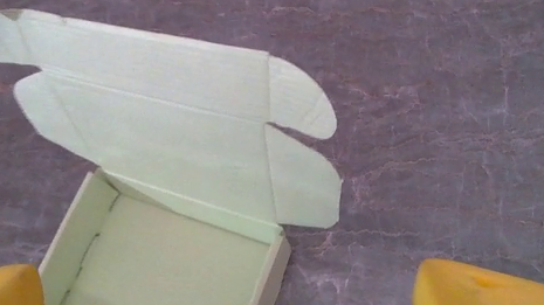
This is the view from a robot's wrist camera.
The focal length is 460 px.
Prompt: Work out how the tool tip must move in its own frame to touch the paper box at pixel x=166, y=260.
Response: Left 4.3cm, down 17.1cm, forward 18.3cm.

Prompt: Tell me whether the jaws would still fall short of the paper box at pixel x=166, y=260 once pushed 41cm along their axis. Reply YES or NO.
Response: NO.

